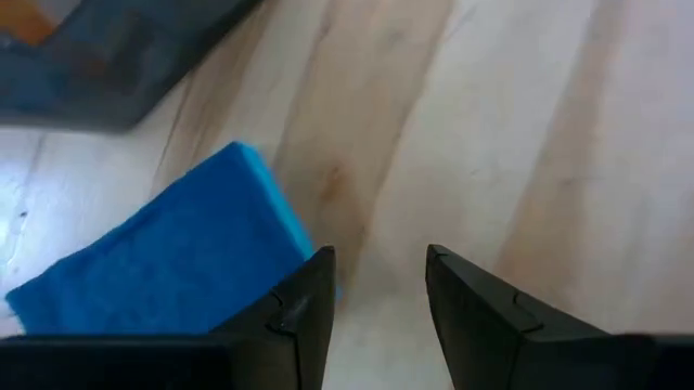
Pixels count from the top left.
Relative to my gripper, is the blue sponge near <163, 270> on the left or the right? Left, that's it.
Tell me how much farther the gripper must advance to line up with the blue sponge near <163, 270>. 0.2 inches more.
